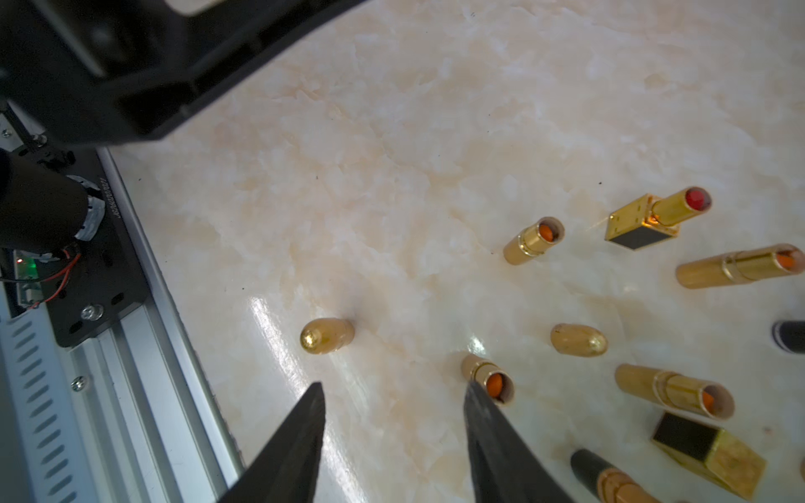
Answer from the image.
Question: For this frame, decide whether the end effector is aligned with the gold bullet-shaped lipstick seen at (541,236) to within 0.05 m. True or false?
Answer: False.

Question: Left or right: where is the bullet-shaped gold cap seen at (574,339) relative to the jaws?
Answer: Right.

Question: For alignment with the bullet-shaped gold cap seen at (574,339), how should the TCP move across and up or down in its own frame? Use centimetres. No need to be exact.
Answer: Right 11 cm, then down 5 cm.

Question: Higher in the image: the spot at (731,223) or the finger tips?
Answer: The spot at (731,223).

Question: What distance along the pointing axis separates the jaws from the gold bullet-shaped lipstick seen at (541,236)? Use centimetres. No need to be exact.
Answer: 9 cm.

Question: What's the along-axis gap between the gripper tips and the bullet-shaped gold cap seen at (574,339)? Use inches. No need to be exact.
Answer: 3 in.

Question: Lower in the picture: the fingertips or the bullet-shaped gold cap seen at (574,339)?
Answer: The fingertips.

